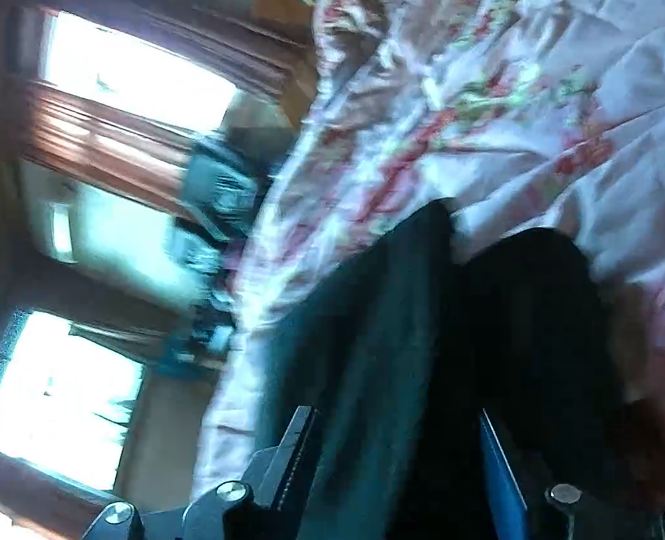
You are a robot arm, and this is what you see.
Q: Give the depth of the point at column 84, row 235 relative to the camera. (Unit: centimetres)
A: 300.6 centimeters
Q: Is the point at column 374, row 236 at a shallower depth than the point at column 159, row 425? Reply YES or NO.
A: YES
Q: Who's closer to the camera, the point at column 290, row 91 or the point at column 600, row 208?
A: the point at column 600, row 208
